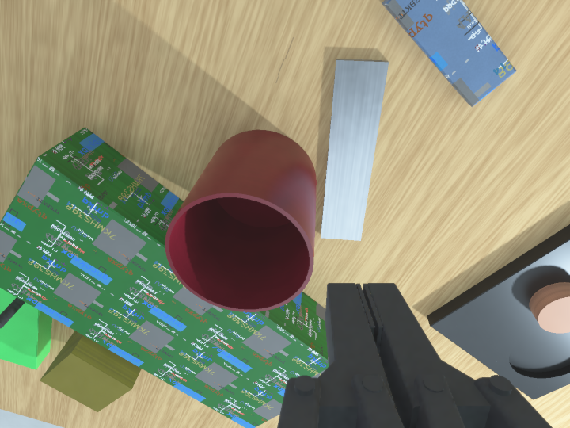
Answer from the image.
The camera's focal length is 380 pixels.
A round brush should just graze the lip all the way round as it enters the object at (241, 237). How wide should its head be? 6.2 centimetres
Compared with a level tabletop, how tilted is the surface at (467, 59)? 0 deg
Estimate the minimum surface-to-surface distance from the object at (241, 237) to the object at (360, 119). 0.5 centimetres
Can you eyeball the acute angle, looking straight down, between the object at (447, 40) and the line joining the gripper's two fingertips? 42 deg
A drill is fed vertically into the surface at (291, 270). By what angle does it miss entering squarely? 90 deg
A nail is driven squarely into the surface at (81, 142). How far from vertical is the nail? 90 deg
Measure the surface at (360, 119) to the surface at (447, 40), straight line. 5.2 centimetres
